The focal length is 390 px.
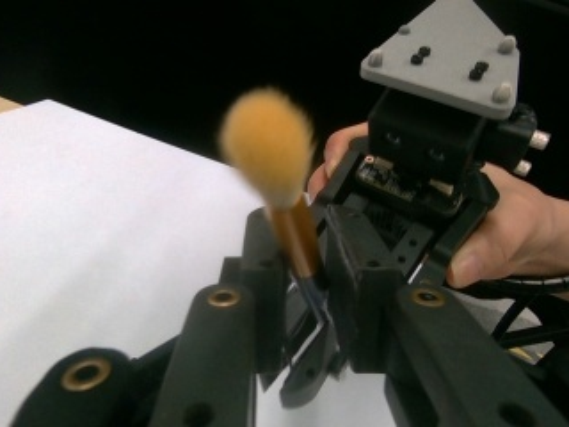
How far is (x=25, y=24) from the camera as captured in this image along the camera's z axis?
1.096 metres

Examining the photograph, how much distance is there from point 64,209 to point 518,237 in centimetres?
31.9

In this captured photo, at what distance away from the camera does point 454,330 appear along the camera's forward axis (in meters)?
0.063

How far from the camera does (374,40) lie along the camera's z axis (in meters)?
0.951

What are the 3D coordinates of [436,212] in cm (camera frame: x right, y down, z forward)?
(6.5, 0.0, 16.9)

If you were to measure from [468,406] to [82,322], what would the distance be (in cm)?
23.9

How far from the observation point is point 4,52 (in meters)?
1.153

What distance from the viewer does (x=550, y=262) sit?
0.229 meters

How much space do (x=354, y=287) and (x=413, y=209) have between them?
0.108 metres

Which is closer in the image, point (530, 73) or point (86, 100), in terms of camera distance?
point (530, 73)

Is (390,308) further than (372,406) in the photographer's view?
No

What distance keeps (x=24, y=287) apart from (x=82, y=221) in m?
0.081

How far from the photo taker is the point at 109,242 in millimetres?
297

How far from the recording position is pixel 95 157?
394 millimetres

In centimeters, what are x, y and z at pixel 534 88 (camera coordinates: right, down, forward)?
(59.3, -29.9, 93.9)

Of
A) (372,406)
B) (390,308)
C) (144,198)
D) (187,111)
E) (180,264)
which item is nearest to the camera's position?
(390,308)

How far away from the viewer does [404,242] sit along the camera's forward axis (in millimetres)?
166

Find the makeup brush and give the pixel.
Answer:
(294,228)
